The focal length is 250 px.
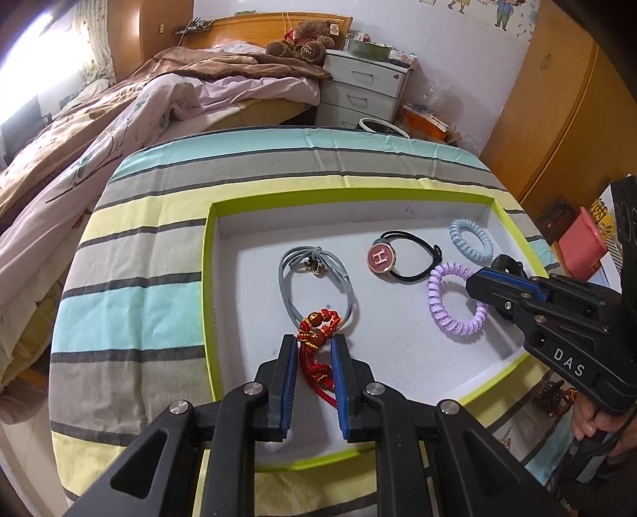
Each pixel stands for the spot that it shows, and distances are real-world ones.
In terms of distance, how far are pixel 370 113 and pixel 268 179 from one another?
3.638 feet

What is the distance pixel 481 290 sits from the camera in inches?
5.44

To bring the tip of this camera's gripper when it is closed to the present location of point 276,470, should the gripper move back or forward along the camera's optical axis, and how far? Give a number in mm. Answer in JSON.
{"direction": "back", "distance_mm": 59}

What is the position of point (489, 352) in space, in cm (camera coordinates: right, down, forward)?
(13.0, 5.6, 14.3)

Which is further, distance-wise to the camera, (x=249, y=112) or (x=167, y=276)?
(x=249, y=112)

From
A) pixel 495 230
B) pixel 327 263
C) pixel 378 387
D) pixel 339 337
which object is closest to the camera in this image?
pixel 378 387

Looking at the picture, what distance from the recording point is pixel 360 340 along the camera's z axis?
0.139 m

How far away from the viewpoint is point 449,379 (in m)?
0.131

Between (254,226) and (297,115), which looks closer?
(254,226)

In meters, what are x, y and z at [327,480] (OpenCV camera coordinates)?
(0.006, 0.105, 0.094)

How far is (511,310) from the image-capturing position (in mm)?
115

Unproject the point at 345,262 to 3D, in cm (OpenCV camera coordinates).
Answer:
(2.1, -1.1, 16.8)

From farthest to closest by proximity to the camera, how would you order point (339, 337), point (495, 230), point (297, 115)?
point (297, 115) → point (495, 230) → point (339, 337)

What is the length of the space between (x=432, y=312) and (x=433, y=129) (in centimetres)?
140.6

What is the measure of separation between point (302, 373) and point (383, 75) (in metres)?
1.226

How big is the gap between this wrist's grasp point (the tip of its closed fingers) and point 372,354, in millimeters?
35

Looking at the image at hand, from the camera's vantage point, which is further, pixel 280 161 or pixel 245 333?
pixel 280 161

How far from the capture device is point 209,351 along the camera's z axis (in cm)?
9.5

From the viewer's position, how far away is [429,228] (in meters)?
0.203

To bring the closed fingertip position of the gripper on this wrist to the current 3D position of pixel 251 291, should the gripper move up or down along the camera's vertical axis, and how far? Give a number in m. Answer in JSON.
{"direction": "up", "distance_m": 0.027}

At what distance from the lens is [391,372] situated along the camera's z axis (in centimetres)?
13.0

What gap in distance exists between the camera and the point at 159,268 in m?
0.146

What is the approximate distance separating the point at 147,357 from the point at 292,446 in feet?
0.312

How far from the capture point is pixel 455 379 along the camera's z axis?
130mm

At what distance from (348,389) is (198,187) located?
0.211 metres

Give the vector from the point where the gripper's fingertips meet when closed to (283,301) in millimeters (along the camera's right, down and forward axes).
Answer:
(-19, -21, 15)

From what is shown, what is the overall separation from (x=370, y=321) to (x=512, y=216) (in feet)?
0.982
